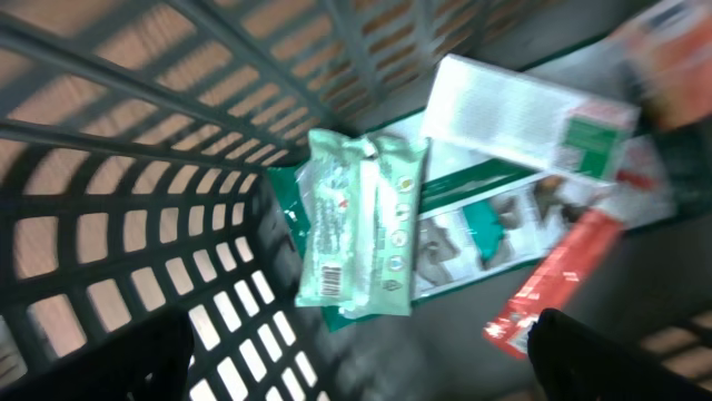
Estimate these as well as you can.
So how far is pixel (x=505, y=271) from pixel (x=268, y=197)? [mm]
189 mm
From this vantage point, how far off is pixel (x=632, y=129)? [mm]
245 mm
Out of pixel (x=329, y=350) and pixel (x=596, y=228), which one is the farther away?
Pixel (x=329, y=350)
